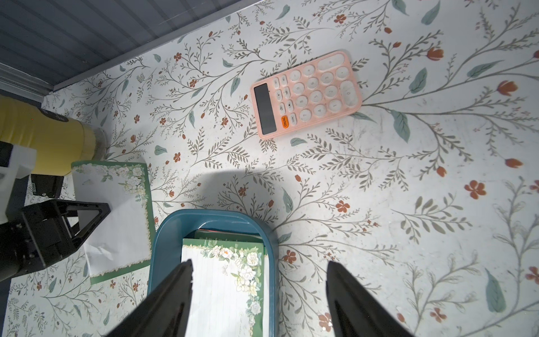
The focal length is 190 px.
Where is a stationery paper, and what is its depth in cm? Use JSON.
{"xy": [221, 292], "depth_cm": 25.5}
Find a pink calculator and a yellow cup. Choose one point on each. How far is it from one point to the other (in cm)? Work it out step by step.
Pink calculator: pixel (306, 93), depth ≈ 26.1 cm
Yellow cup: pixel (49, 139), depth ≈ 31.5 cm
Gap across the image ≈ 42.1 cm
Depth gap = 31.5 − 26.1 = 5.4 cm
Distance = √(gap across the image² + depth gap²) = √(42.1² + 5.4²) = 42.4 cm
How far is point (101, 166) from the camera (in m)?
0.262
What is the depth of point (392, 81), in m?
0.238
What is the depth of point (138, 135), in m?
0.383
